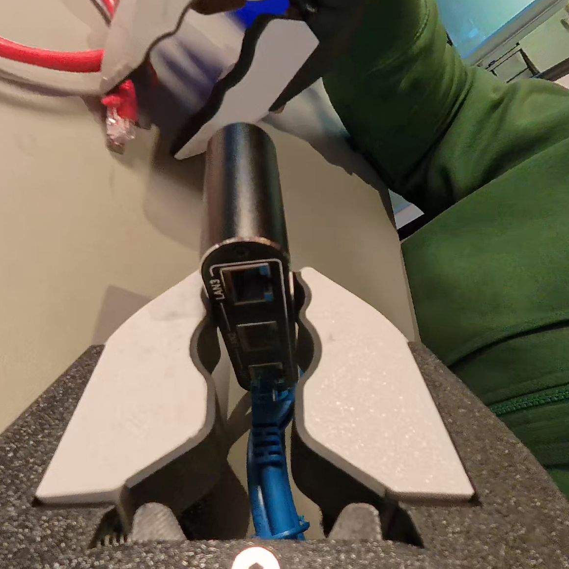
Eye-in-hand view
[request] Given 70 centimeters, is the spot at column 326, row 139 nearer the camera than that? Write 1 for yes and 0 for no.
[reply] 1
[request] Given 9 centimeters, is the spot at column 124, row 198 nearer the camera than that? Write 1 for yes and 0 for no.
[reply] 0
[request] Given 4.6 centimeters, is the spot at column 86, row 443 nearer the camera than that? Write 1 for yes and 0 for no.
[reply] 0
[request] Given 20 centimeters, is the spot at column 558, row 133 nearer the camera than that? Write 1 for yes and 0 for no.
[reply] 0
